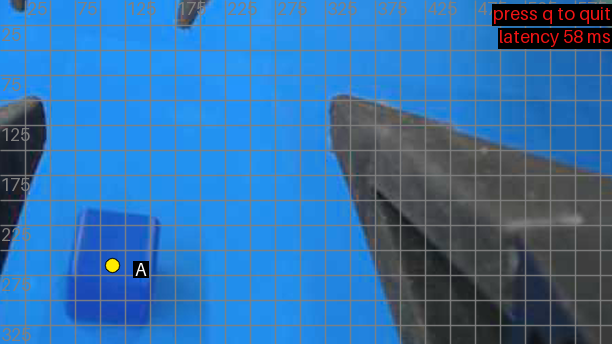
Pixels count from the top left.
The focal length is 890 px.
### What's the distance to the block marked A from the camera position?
405 mm

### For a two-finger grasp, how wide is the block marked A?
38 mm

